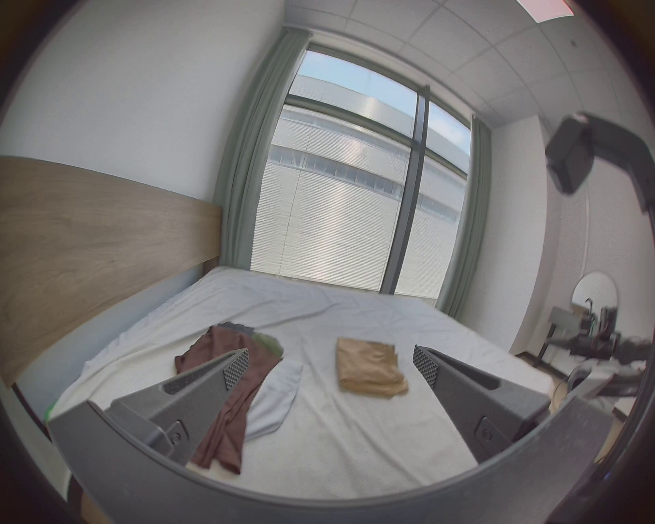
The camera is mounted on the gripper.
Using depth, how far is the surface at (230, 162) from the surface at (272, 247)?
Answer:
Just about 76.9cm.
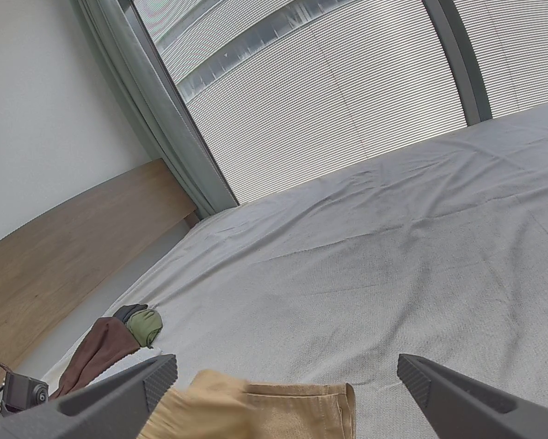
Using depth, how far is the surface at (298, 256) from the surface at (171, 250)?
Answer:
Just about 98.5cm.
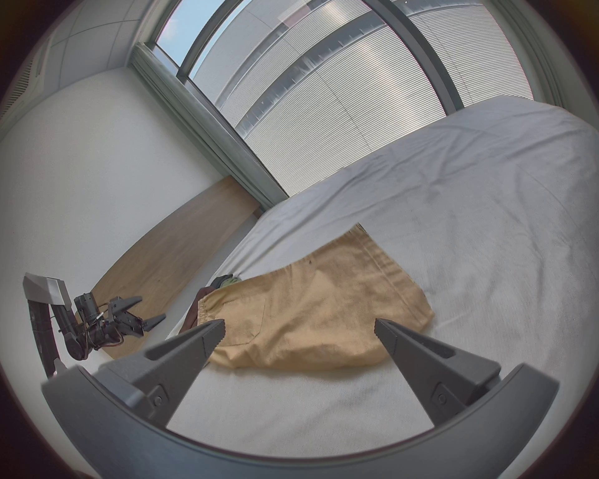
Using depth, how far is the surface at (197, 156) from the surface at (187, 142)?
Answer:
Just about 17.4cm.
